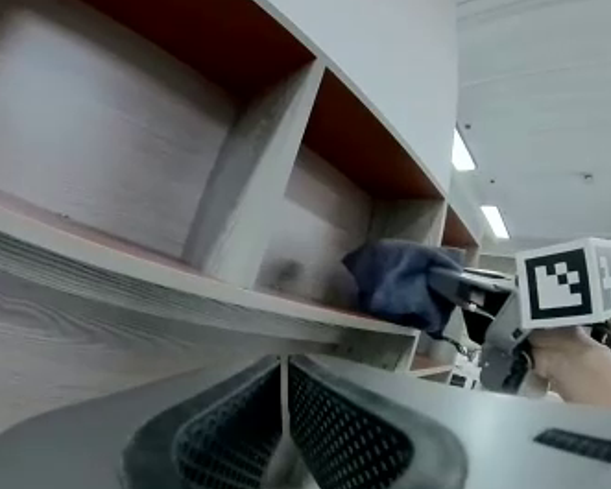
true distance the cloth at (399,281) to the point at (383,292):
2.5cm.
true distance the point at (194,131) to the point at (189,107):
2.8cm.
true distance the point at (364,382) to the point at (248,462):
5.2cm.
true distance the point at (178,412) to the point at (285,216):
32.3cm.
